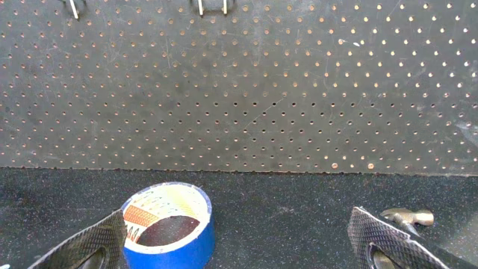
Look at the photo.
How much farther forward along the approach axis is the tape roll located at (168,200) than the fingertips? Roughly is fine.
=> Approx. 14 centimeters
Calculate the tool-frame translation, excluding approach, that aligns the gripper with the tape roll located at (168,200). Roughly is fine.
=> Left 8 centimeters, then down 12 centimeters
